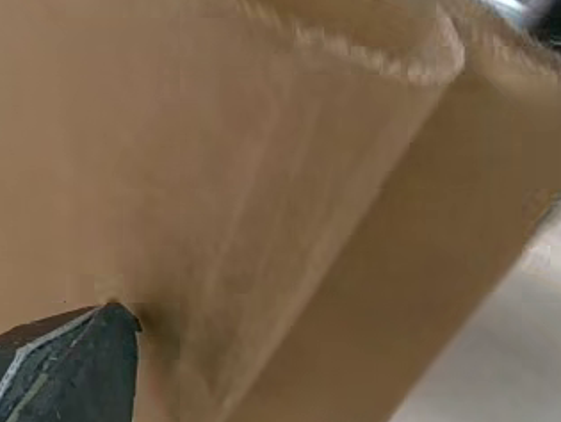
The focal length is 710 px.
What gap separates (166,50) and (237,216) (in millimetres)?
20

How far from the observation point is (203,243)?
0.085 m

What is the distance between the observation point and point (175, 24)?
0.079 meters

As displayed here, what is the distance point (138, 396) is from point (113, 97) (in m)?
0.042

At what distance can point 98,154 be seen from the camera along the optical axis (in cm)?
9.4

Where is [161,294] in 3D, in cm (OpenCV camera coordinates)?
(-1.6, 1.1, 9.3)

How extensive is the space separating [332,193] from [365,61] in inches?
0.61

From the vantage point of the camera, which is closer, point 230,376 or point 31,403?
point 31,403

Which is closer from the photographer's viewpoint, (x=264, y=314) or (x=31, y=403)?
(x=31, y=403)

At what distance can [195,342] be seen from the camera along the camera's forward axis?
0.093 metres

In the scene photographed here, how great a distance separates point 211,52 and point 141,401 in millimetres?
52

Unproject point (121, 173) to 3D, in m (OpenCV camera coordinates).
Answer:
(-0.020, -0.005, 0.091)

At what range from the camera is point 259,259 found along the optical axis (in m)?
0.084

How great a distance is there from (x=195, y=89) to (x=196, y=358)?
36 mm

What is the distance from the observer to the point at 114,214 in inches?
3.69

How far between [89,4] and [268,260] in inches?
1.52

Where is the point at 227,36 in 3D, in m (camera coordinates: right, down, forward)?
(-0.005, -0.018, 0.075)

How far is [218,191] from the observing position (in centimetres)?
8.1

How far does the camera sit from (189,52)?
78 mm

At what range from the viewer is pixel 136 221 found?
0.091m
